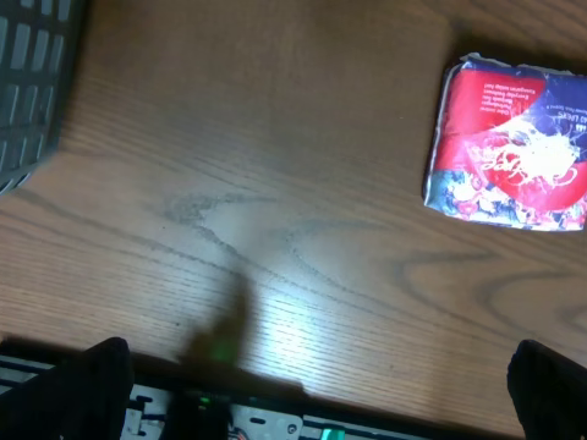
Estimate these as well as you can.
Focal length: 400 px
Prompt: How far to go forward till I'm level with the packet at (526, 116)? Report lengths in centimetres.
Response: 23.3 cm or so.

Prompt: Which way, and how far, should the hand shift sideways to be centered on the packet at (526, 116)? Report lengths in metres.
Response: Maybe 0.158 m right.

